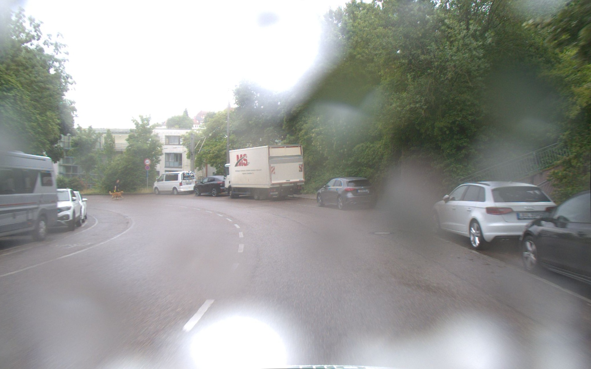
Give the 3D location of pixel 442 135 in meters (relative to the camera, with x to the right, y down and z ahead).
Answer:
(6.07, -1.89, 21.27)

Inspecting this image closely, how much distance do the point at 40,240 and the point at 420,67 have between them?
659 inches

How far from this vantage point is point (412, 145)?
23782mm

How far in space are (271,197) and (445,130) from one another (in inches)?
600

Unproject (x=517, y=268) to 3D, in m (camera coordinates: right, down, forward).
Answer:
(3.67, 1.41, 8.39)

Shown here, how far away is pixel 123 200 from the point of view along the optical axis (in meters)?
41.8

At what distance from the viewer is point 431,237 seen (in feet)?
41.0

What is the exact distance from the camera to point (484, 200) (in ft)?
35.5

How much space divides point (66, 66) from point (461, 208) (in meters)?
21.7

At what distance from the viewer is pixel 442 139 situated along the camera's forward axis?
2196cm

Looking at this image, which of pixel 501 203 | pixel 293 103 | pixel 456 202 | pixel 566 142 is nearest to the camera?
pixel 501 203

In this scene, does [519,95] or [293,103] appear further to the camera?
[293,103]

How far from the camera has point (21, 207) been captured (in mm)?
13357

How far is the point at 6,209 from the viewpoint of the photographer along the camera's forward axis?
12.5 m

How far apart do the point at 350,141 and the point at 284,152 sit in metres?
4.19

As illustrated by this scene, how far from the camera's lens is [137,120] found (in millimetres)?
48177

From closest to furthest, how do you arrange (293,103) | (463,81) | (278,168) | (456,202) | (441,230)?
(456,202) → (441,230) → (463,81) → (278,168) → (293,103)

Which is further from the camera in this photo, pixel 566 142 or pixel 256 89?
pixel 256 89

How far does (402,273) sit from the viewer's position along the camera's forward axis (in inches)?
316

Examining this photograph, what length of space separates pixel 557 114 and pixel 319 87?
2535cm

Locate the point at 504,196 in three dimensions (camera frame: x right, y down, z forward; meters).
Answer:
(4.29, 0.30, 10.42)

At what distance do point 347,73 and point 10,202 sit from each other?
3055 cm

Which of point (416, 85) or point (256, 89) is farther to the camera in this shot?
point (256, 89)
